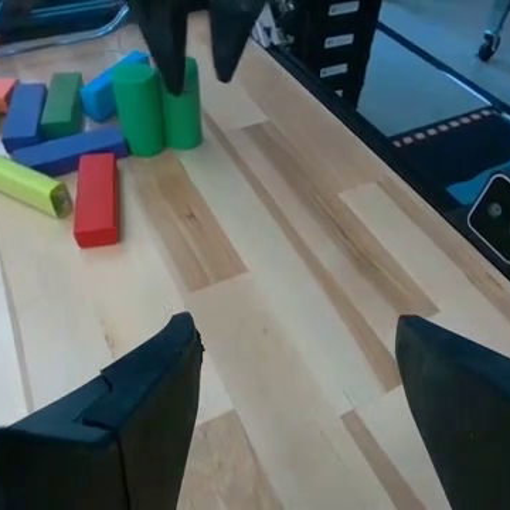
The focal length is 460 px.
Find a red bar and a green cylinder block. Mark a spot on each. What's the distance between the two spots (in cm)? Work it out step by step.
Red bar: pixel (97, 225), depth ≈ 27.7 cm
Green cylinder block: pixel (136, 80), depth ≈ 30.1 cm
Gap across the image ≈ 9.9 cm
Depth gap = 30.1 - 27.7 = 2.4 cm
Total distance = √(gap across the image² + depth gap²) = √(9.9² + 2.4²) = 10.2 cm
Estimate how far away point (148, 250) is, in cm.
28.5
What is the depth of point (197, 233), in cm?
29.6
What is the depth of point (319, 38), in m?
0.59
